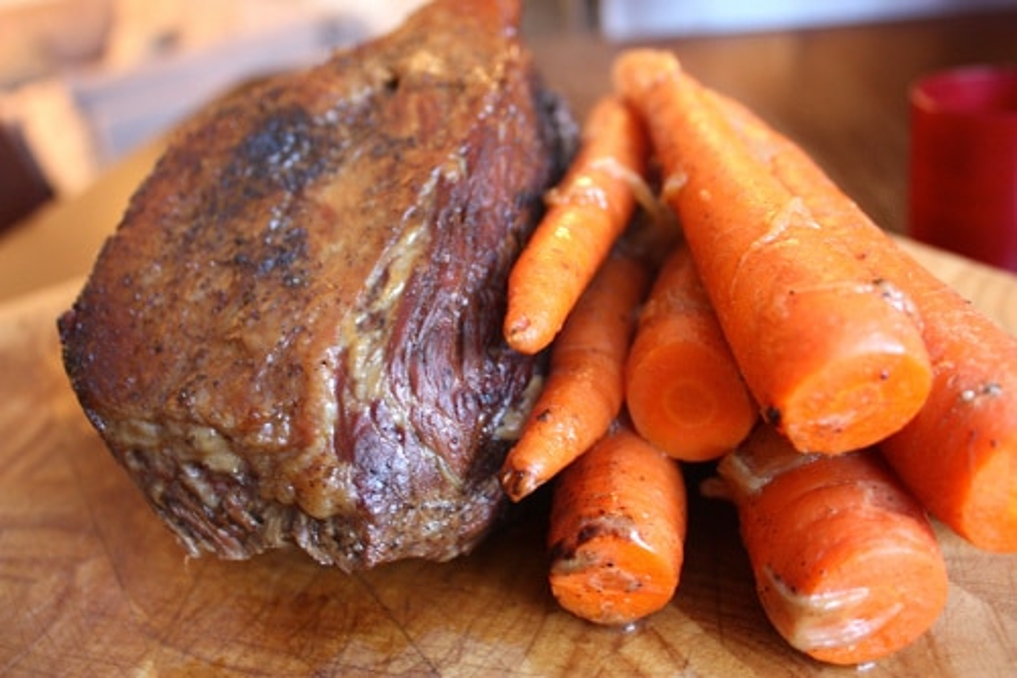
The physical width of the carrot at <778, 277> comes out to 3 cm.
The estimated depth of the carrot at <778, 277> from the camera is 36 cm.
